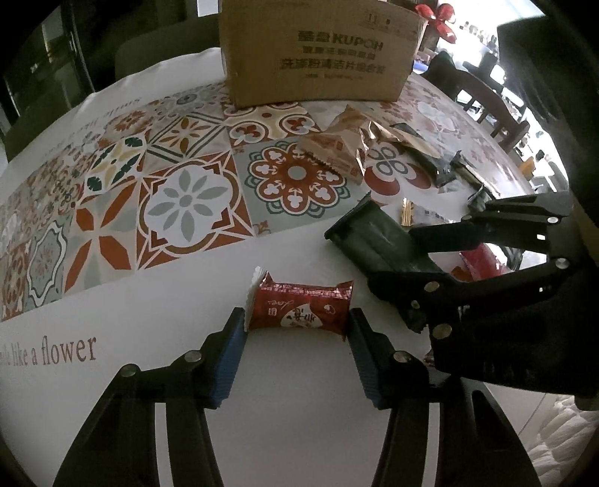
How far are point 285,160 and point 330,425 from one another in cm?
19.4

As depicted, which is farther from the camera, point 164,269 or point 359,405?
point 164,269

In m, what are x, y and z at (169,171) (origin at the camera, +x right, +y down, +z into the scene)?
(-0.113, -0.073, 0.171)

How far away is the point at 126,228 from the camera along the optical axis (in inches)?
5.69

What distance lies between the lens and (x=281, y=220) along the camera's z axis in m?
0.155

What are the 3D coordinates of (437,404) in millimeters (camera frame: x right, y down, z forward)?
(89, 95, 102)

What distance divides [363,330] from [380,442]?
80mm

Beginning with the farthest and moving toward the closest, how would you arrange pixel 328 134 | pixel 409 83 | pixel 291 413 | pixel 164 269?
pixel 409 83
pixel 328 134
pixel 164 269
pixel 291 413

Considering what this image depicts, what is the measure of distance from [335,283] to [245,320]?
58mm

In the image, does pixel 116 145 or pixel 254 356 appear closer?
pixel 254 356

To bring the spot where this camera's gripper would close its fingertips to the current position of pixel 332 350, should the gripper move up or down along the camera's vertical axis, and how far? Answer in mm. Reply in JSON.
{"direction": "down", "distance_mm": 19}

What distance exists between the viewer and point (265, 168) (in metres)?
0.176

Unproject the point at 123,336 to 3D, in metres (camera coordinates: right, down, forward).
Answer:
(-0.112, 0.053, 0.111)

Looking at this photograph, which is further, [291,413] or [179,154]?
[179,154]

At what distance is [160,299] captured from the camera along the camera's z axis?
0.125 metres

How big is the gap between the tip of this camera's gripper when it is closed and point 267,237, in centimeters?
5.3

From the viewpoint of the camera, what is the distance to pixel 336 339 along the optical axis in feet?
0.407

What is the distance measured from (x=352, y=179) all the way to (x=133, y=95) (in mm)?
416

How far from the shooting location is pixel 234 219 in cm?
15.3

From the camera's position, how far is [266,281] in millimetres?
120

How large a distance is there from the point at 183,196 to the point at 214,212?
1.33 inches

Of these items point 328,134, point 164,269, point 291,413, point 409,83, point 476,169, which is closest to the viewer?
point 291,413

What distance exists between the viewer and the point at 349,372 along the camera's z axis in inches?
4.56

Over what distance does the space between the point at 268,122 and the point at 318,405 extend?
0.243 meters

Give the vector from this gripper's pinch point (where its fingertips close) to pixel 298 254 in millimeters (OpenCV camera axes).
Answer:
(1, -35, 15)

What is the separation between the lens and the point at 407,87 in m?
0.309

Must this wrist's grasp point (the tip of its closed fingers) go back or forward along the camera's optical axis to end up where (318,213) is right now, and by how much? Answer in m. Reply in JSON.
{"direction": "forward", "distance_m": 0.030}
